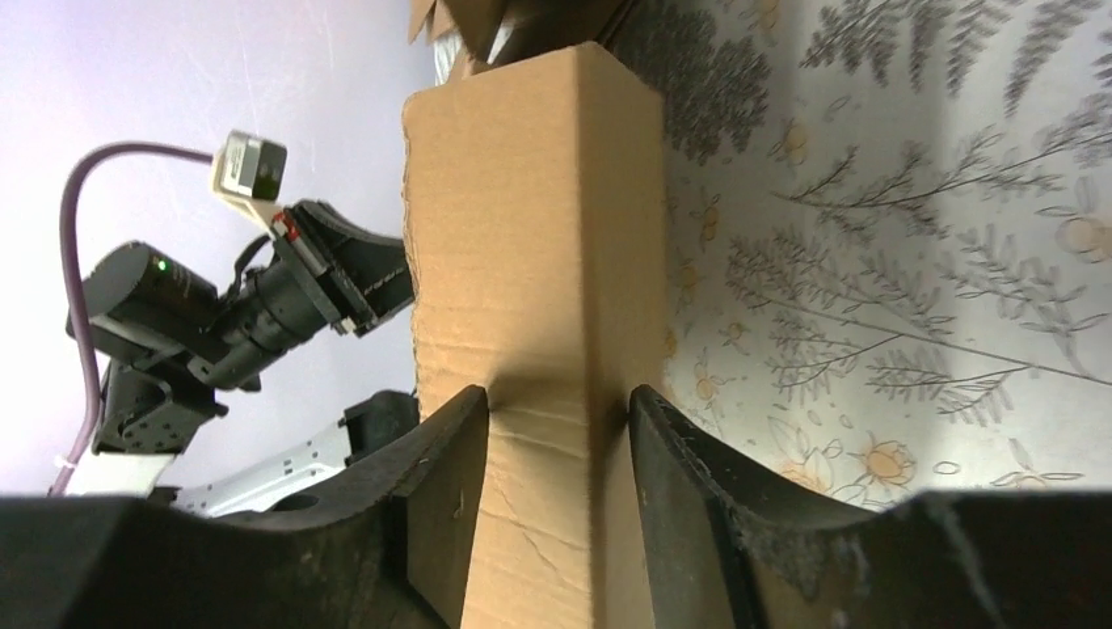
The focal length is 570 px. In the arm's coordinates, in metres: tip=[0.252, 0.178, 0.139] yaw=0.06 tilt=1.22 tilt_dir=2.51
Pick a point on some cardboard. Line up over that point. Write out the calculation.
Cardboard: at (534, 138)
Going straight down, the gripper lands at: (558, 390)
Offset right in the image ≈ 0.000 m
Offset up in the image ≈ 0.063 m
Image right, in the arm's axes = (cos(yaw), sin(yaw)) = (cos(0.06), sin(0.06)) = (0.998, 0.060)
Image up, in the arm's axes = (-sin(yaw), cos(yaw)) = (-0.060, 0.998)
Move = offset right × image right + offset up × image up = 0.000 × (0.998, 0.060) + 0.063 × (-0.060, 0.998) = (-0.004, 0.063) m
Goal = tip + move = (0.252, 0.178) + (-0.004, 0.063) = (0.248, 0.241) m
Distance to move = √((-0.004)² + 0.063²) = 0.063 m
Lined up before moving (within 0.02 m)? 0.063 ≥ 0.02, so no
